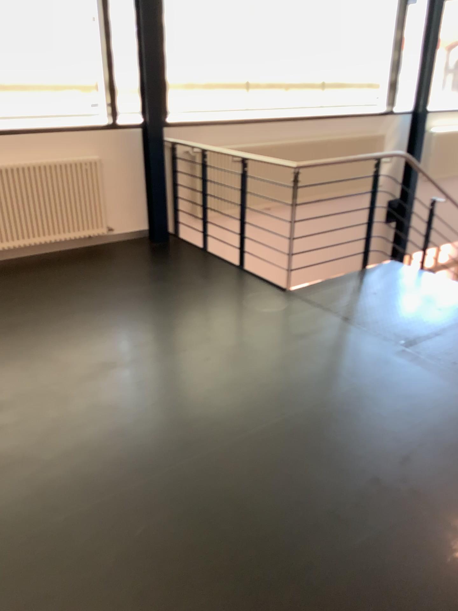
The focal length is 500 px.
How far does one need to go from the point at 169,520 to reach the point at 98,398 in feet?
3.03

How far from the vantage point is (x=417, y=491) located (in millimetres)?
2033

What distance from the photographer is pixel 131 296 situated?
12.7 feet

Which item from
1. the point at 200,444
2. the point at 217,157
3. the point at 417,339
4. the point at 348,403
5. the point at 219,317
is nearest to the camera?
the point at 200,444

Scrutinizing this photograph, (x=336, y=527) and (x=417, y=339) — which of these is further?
(x=417, y=339)

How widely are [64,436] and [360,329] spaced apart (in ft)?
6.63

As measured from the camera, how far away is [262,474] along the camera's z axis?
2119mm

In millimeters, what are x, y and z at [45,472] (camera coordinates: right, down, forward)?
(-777, 739, 2123)

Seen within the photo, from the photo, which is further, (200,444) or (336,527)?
(200,444)

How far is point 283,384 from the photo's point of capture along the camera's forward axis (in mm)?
2768

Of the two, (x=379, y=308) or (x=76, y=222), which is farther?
(x=76, y=222)

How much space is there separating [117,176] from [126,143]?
0.34m

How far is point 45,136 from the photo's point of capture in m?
4.47

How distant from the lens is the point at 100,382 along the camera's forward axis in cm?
277

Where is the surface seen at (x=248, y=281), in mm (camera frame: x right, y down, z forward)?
(168, -144, 4184)

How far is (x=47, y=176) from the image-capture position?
14.8ft

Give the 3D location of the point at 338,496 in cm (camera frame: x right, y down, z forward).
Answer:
(45, 79, 201)

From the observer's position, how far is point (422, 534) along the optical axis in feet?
6.04

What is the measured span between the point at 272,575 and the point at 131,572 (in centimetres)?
48

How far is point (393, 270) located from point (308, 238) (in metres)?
0.93

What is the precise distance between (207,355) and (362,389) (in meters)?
0.93

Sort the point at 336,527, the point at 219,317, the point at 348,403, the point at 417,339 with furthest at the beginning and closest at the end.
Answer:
the point at 219,317 → the point at 417,339 → the point at 348,403 → the point at 336,527

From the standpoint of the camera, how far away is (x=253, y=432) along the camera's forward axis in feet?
7.84
